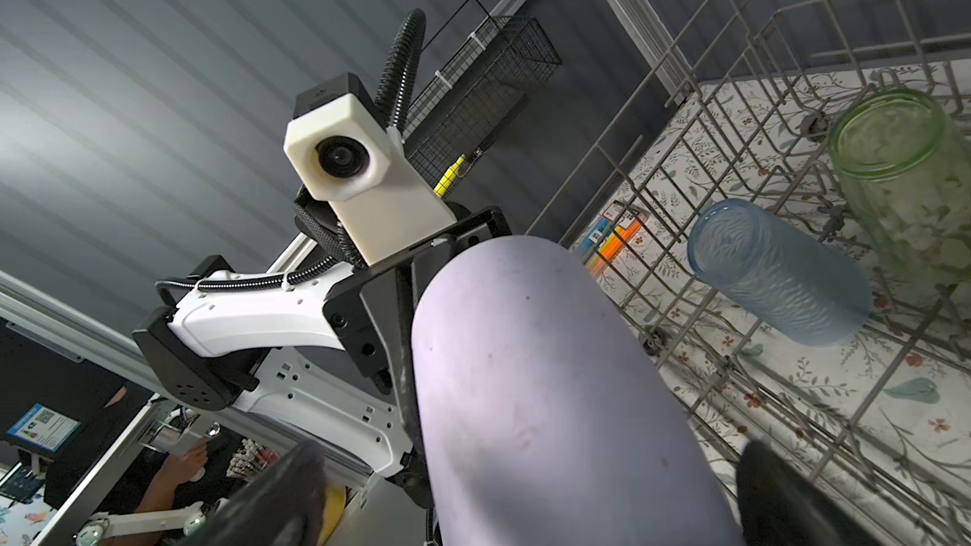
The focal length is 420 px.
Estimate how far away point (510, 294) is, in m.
0.120
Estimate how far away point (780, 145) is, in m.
0.595
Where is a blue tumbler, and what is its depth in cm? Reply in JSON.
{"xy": [781, 274], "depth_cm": 30.3}
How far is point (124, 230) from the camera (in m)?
0.639
